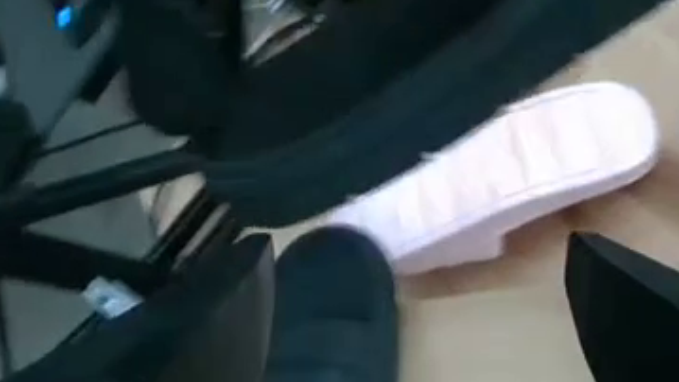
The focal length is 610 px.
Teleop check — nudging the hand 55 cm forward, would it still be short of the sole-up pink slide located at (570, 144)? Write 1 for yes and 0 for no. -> 0
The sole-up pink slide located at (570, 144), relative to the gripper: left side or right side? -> right
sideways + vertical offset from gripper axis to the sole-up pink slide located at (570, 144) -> right by 12.6 cm, then down by 8.5 cm
